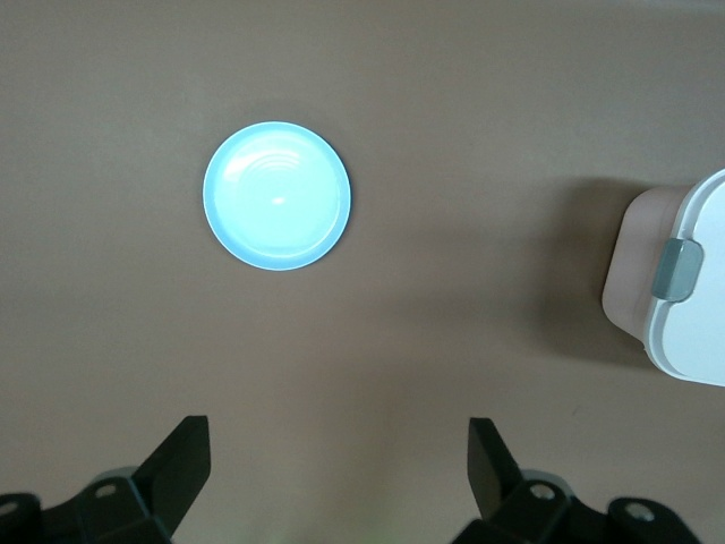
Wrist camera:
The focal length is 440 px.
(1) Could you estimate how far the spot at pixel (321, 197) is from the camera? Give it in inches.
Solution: Approximately 22.3 in.
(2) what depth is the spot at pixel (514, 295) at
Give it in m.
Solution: The spot at pixel (514, 295) sits about 0.613 m away.
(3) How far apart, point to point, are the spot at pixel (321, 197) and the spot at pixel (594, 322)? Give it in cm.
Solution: 42.4 cm or so.
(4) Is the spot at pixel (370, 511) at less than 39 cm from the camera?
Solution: nope
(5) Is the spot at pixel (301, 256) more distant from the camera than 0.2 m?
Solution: yep
